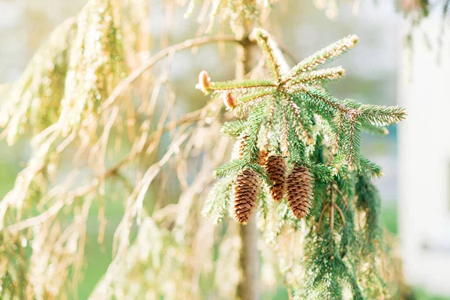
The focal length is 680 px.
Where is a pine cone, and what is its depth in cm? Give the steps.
Position in the image: (245, 194)
Edges: (241, 223), (249, 169)
Size in the image = sqrt((249 - 241)^2 + (223 - 169)^2) = 55 px
Physical size: about 8.0 cm
Depth = focal length * physical size / size in the image = 680 * 8.0 / 55 = 98.9 cm
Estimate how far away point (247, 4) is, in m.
1.222
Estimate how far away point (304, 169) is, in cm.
101.1
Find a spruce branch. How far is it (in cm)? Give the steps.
Position in the image: (298, 114)
Edges: (197, 87), (400, 120)
Size in the image = sqrt((400 - 197)^2 + (120 - 87)^2) = 206 px
Physical size: about 30.4 cm
Depth = focal length * physical size / size in the image = 680 * 30.4 / 206 = 100.3 cm
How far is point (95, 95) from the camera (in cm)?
136.6
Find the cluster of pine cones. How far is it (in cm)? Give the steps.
Position in the image: (277, 190)
Edges: (233, 192), (311, 182)
Size in the image = sqrt((311 - 233)^2 + (192 - 182)^2) = 79 px
Physical size: about 11.6 cm
Depth = focal length * physical size / size in the image = 680 * 11.6 / 79 = 99.8 cm
